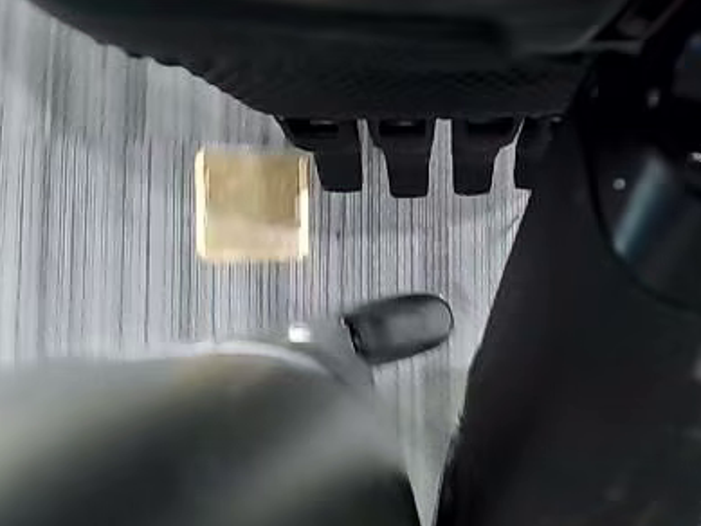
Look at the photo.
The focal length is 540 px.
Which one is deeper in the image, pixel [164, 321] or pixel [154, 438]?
Pixel [164, 321], it's more distant.
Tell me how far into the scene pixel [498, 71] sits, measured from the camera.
That's 2.9 inches.
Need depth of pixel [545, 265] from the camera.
2.3 inches.
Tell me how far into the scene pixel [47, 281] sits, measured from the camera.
Pixel [47, 281] sits about 25.0 inches away.
